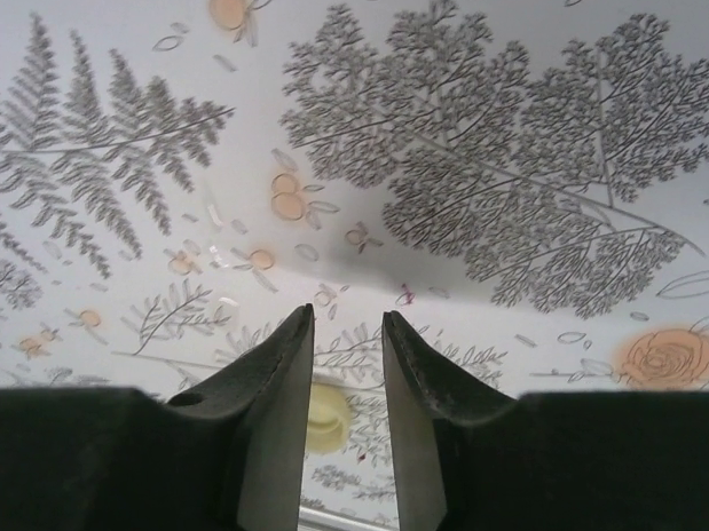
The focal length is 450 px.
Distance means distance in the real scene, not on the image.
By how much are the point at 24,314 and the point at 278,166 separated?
144 mm

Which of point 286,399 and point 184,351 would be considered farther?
point 184,351

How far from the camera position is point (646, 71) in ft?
0.38

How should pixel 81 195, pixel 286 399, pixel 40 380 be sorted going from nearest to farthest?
pixel 286 399 < pixel 81 195 < pixel 40 380

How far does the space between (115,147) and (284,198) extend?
0.200 feet

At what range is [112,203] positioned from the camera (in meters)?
0.16

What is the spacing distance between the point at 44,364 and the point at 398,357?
0.20m

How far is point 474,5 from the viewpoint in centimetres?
11.5

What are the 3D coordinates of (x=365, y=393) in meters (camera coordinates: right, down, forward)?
(0.005, 0.053, 0.187)

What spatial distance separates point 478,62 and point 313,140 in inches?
2.07

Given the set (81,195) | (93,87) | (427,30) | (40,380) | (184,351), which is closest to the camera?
(427,30)

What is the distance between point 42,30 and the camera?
13.6cm

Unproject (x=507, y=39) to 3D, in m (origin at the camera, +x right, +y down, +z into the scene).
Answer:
(0.041, -0.060, 0.118)

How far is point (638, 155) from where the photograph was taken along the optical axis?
0.13 meters

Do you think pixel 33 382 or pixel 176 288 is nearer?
pixel 176 288

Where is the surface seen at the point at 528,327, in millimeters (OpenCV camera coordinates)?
(61, 22, 159)

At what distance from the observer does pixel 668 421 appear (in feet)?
0.11

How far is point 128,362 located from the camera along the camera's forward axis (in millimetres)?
202

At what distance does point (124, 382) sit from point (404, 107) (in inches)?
6.98

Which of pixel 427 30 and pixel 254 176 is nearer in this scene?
pixel 427 30

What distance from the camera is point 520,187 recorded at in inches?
5.35

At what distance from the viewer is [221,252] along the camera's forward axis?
6.50 inches

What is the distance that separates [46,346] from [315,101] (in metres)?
0.17
